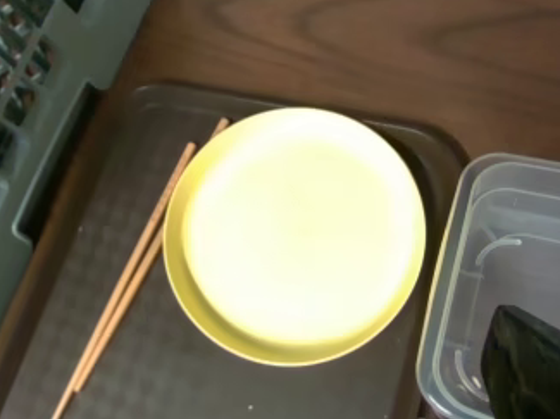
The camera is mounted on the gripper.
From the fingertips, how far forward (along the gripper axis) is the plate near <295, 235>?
Approx. 27.4 cm
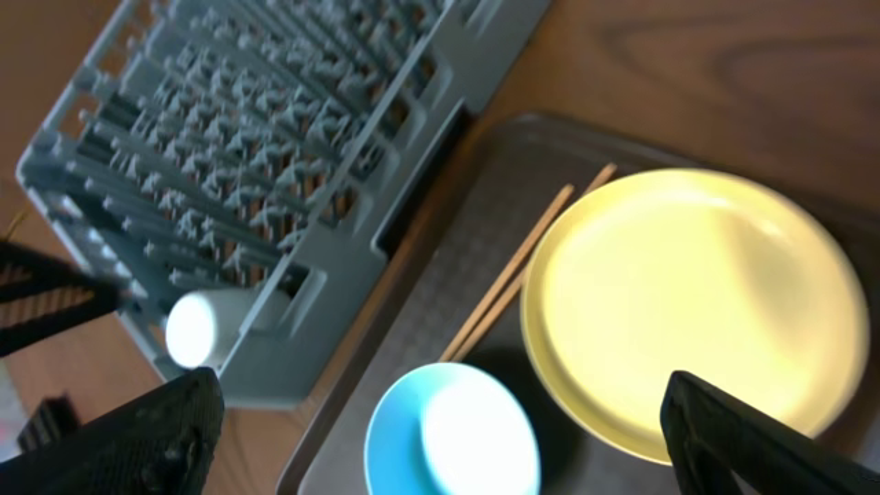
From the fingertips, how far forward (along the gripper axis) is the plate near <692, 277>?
Approx. 18.8 cm
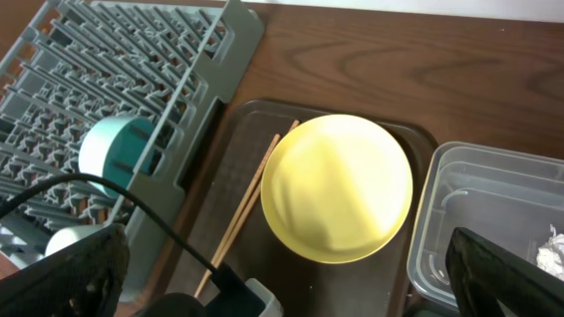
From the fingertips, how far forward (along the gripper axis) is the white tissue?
Approx. 15.1 cm
